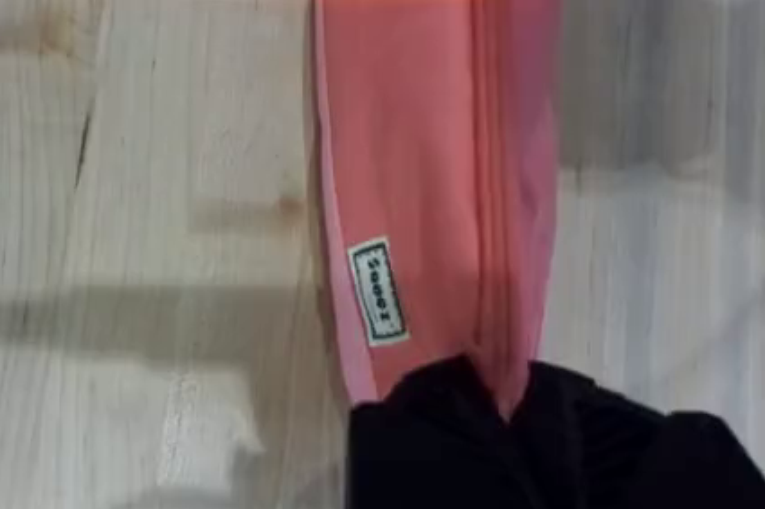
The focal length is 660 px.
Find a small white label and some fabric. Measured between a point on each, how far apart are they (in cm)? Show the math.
Small white label: at (369, 263), depth ≈ 21.0 cm
Fabric: at (434, 62), depth ≈ 19.2 cm
Difference in the image plane ≈ 6.0 cm
Depth difference = 21.0 - 19.2 = 1.8 cm
Straight-line distance = sqrt(difference in the image plane^2 + depth difference^2) = sqrt(6.0^2 + 1.8^2) = 6.3 cm
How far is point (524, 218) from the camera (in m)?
0.183
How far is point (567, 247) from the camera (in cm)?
29.0
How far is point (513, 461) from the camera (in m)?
0.148
